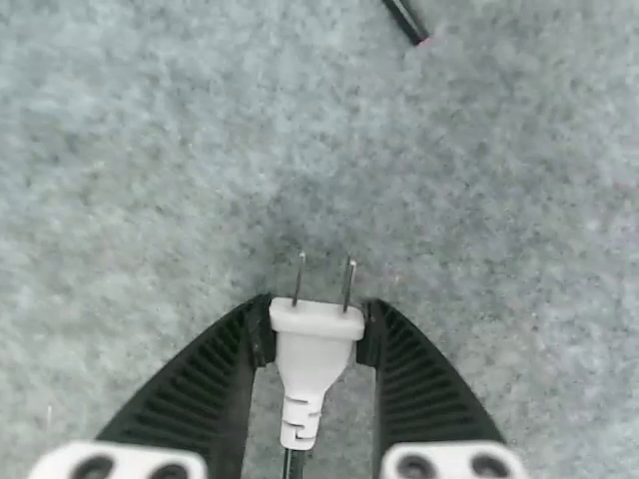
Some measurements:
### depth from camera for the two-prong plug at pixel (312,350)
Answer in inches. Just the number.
4.7

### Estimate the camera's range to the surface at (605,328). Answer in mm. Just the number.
147

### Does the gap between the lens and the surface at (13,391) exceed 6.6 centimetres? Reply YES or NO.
YES.

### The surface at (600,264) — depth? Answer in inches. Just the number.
5.6

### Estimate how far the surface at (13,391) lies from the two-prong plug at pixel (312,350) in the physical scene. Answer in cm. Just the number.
9.1

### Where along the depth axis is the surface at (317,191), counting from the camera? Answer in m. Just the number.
0.129

